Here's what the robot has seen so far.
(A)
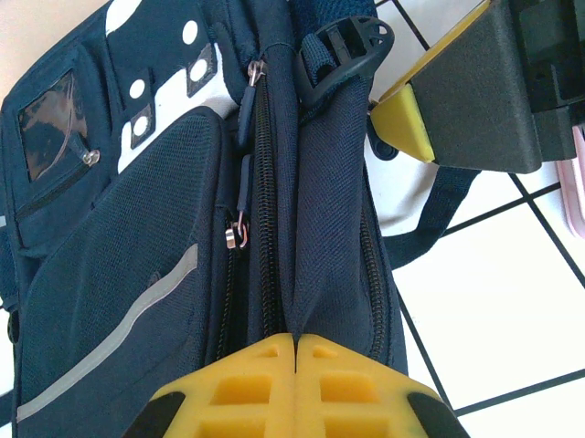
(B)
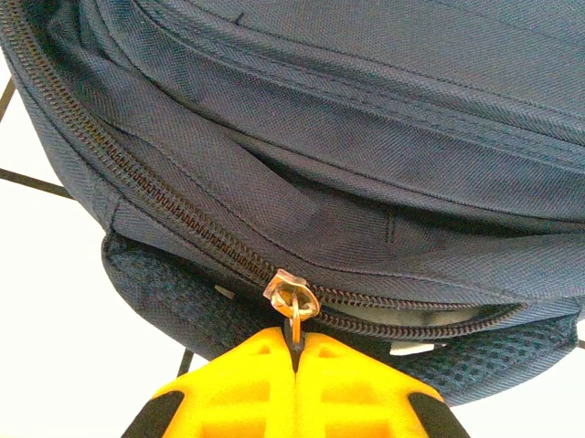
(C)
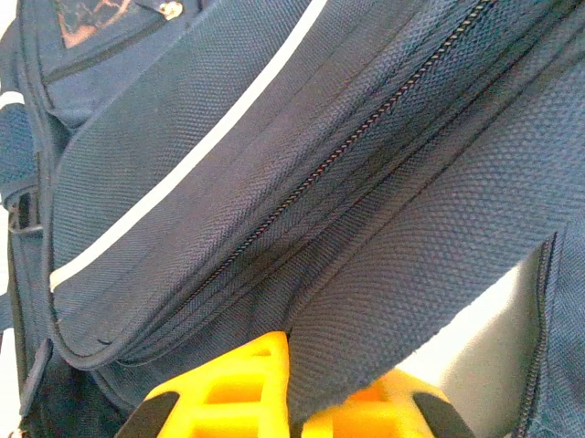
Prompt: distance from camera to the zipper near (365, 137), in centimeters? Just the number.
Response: 10.3

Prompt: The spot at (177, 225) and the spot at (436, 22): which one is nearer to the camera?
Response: spot at (436, 22)

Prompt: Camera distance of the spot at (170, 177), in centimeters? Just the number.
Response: 15.3

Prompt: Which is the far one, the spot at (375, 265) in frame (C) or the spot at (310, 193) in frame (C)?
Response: spot at (310, 193) in frame (C)

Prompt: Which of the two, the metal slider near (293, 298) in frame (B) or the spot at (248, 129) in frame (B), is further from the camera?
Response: spot at (248, 129) in frame (B)

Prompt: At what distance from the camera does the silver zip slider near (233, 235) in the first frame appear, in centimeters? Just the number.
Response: 13.8

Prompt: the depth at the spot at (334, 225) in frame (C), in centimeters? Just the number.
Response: 11.7

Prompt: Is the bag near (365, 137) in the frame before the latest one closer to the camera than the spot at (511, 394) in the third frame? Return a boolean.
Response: true

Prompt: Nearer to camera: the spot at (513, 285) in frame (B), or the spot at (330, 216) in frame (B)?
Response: spot at (513, 285) in frame (B)

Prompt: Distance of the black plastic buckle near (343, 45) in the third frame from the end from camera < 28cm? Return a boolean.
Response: true

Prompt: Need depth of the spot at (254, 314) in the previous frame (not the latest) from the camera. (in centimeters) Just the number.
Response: 11.0

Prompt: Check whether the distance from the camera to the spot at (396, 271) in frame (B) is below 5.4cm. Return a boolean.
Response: false

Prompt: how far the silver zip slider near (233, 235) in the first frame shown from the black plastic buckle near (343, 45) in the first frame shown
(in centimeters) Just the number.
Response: 8.2

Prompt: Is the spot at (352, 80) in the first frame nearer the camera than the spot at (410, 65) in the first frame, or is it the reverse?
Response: spot at (352, 80) in the first frame

